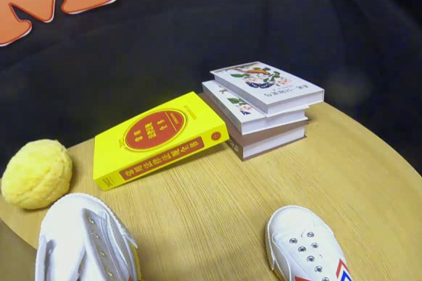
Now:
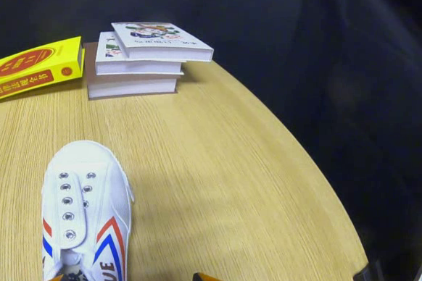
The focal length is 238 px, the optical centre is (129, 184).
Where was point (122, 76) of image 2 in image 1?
[263, 131]
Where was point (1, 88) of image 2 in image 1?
[150, 162]
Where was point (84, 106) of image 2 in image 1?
[242, 168]
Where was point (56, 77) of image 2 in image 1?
[207, 143]
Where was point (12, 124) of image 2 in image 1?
[183, 199]
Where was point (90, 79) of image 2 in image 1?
[237, 139]
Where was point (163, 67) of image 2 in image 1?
[293, 116]
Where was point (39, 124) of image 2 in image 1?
[214, 194]
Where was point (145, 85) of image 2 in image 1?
[283, 135]
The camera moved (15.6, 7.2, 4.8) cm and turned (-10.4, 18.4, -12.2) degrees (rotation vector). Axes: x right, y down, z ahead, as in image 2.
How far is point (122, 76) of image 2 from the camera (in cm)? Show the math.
Same point in image 1: (263, 131)
Lens distortion: too large to triangulate
Estimated depth ≈ 36.8 cm
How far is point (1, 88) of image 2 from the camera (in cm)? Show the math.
Same point in image 1: (150, 162)
Lens distortion: too large to triangulate
Estimated depth ≈ 35.6 cm
